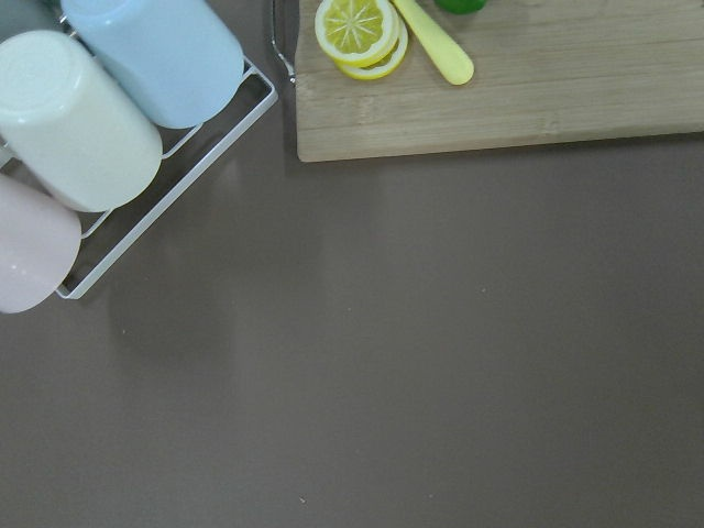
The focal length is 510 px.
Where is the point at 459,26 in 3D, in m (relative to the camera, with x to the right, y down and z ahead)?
(0.080, -0.180, 0.384)

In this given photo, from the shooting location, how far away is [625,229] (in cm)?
37.6

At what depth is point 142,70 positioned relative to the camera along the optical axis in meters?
0.276

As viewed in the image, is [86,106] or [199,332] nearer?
[86,106]

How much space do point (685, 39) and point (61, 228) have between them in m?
0.446

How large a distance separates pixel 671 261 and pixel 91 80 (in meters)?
0.392

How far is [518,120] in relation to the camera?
374 millimetres

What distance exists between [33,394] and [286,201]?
24.8 cm

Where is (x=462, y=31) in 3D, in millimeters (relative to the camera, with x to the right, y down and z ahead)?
(82, -177, 384)

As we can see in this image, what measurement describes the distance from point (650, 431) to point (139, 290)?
392 millimetres

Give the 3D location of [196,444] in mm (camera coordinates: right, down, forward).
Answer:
(-117, 134, 384)

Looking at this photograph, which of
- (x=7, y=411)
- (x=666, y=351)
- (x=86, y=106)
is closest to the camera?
(x=86, y=106)

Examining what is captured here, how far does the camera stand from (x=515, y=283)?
0.378 meters

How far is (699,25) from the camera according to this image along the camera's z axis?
1.218 feet

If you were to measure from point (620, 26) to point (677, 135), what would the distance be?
0.298ft

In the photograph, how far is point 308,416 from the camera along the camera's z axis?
38.0cm

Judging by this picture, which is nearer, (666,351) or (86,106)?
(86,106)

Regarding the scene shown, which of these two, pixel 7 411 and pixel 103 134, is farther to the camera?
pixel 7 411

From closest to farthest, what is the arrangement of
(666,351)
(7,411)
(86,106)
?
(86,106) → (666,351) → (7,411)

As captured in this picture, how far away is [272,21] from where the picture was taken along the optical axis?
0.405m

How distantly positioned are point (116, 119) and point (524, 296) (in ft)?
0.958

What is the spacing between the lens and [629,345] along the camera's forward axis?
14.47 inches

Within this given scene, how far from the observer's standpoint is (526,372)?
1.218 ft
